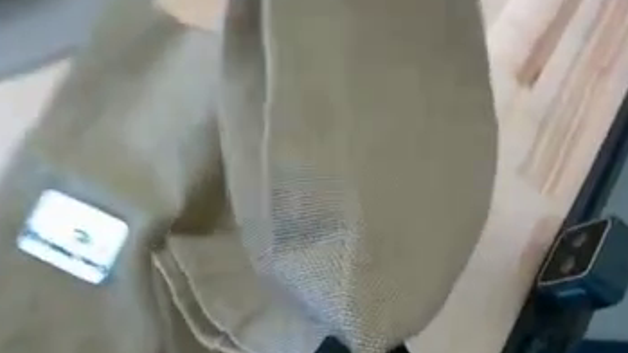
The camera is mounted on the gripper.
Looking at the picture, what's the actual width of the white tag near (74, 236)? I'd estimate 0.050 m.
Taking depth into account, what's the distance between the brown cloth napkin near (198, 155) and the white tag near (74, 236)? That's roughly 0.081 m.
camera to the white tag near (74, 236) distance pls Somewhere near 0.313 m.
